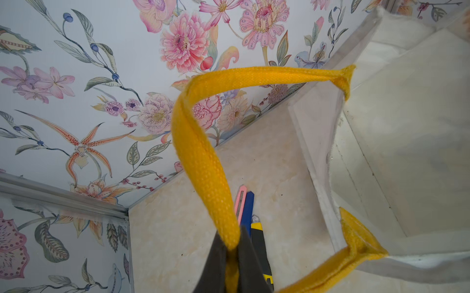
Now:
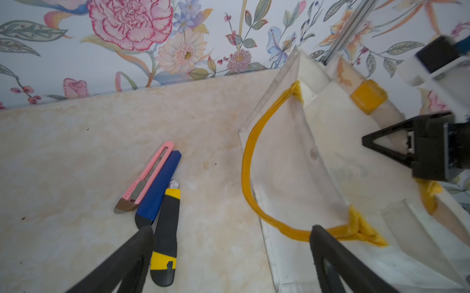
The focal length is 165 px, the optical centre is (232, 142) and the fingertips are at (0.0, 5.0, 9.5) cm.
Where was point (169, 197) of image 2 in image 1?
[255, 230]
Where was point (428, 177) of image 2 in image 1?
out of view
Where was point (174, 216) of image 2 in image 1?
[262, 243]
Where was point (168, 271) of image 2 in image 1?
[269, 285]
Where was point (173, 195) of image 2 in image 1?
[257, 228]
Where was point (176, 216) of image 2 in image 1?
[263, 244]
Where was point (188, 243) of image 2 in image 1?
[277, 263]
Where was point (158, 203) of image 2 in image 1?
[249, 235]
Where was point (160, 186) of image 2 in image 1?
[247, 222]
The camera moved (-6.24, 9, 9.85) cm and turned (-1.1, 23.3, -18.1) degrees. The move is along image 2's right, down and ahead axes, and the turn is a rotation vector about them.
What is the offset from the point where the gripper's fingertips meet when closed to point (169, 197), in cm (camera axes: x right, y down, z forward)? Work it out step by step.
Same point in image 1: (255, 230)
Lens distortion: small, but non-square pixels can throw off triangulation
Depth by eye: about 31.6 cm
Right of the camera: about -12.1 cm
Down from the camera: about 9.9 cm
Offset = (right, down, depth) - fingertips = (-12.1, 9.9, 31.6) - (0.0, 5.0, 9.5) = (-12.1, 4.9, 22.1) cm
Would closing now pinch that exact spot? no
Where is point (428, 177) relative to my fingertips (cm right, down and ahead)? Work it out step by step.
Same point in image 1: out of view, so can't triangulate
Depth by eye: about 18.8 cm
Right of the camera: about 22.3 cm
Down from the camera: about 3.8 cm
Offset = (right, down, depth) - fingertips = (22.3, 3.8, 18.8) - (0.0, 5.0, 9.5) = (22.3, -1.2, 9.3) cm
Would closing now pinch that exact spot? no
